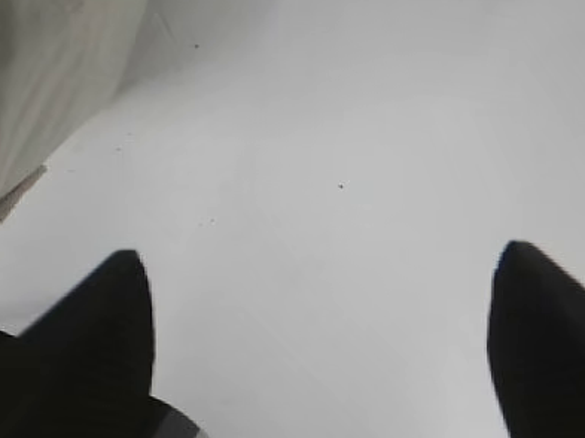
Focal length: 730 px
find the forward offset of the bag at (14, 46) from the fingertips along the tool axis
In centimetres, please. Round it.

7 centimetres

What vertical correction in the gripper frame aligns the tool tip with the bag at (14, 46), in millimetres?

up by 25 millimetres

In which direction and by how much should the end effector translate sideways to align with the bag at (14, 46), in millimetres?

left by 70 millimetres

